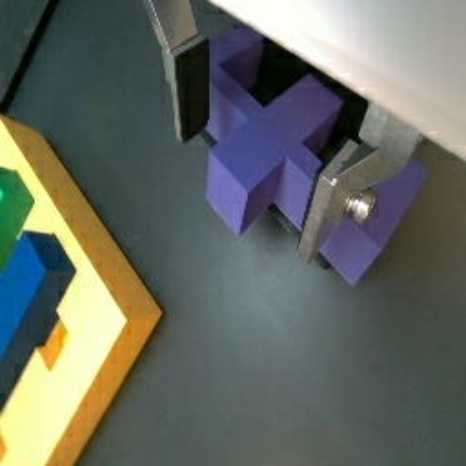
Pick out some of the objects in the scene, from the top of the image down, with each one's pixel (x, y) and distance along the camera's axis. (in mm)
blue block: [37, 273], 216 mm
yellow puzzle board: [106, 315], 223 mm

